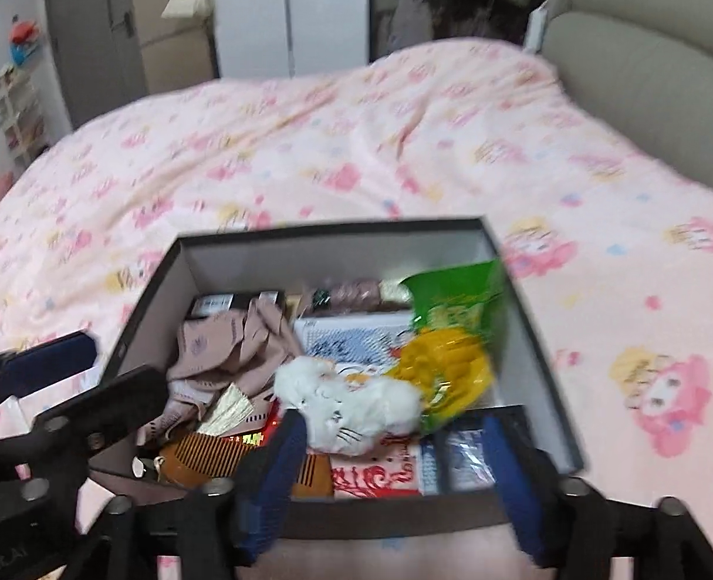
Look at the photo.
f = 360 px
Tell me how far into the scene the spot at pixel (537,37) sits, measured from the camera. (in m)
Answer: Roughly 0.867 meters from the viewpoint.
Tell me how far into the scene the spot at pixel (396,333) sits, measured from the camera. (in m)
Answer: Roughly 0.301 meters from the viewpoint.
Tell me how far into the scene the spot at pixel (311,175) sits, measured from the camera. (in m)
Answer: Roughly 0.547 meters from the viewpoint.
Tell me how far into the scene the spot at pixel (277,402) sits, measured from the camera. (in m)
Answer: Roughly 0.242 meters from the viewpoint.
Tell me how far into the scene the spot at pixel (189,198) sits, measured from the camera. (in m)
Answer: Roughly 0.536 meters from the viewpoint.
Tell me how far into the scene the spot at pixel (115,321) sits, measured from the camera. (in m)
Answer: Roughly 0.368 meters from the viewpoint.
